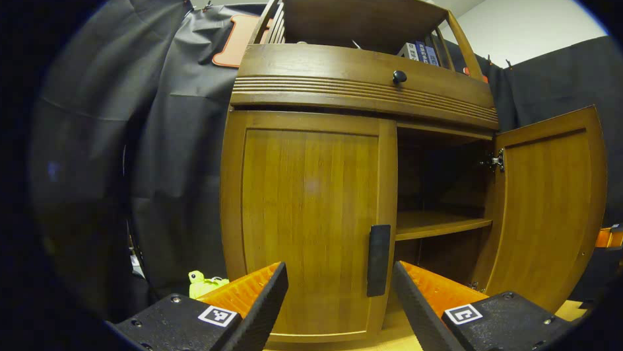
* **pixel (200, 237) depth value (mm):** 620
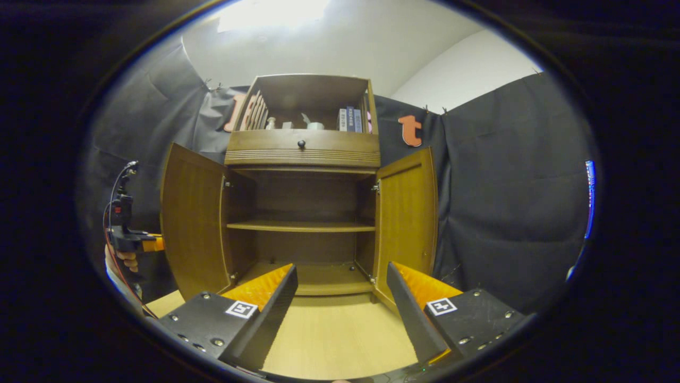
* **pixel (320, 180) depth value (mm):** 912
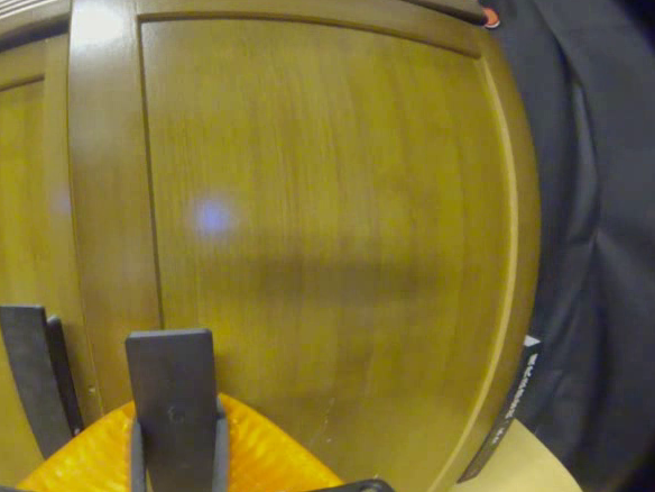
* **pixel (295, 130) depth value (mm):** 150
